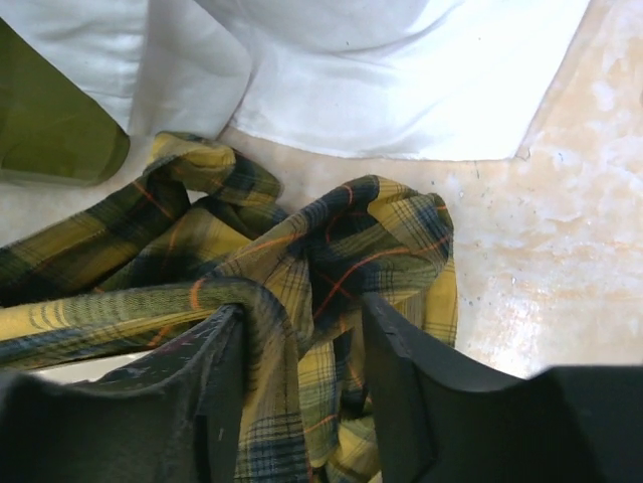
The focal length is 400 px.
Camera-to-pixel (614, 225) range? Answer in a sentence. Relative to the camera, pixel (614, 225) sits at a depth of 31.2 cm.
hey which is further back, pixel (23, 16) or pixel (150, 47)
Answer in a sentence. Ranking pixel (23, 16) and pixel (150, 47) by depth, the farther comes out as pixel (150, 47).
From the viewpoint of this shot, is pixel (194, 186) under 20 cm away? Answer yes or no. No
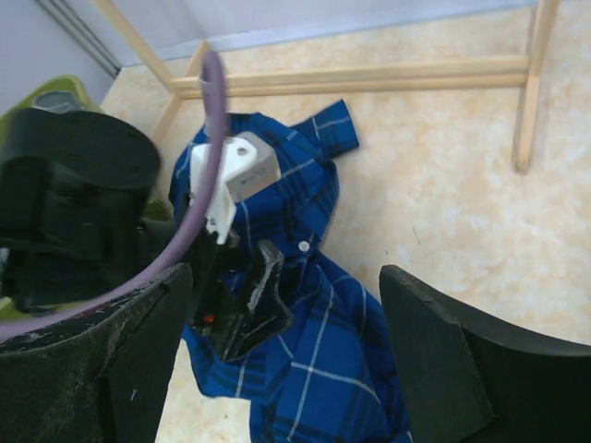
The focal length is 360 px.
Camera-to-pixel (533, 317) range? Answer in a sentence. Relative to the camera, pixel (533, 317) sits at a depth of 34.2 cm.
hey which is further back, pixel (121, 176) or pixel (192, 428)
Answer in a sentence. Ranking pixel (121, 176) and pixel (192, 428) by depth, the farther comes out as pixel (192, 428).
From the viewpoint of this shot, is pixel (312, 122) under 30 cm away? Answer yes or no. No
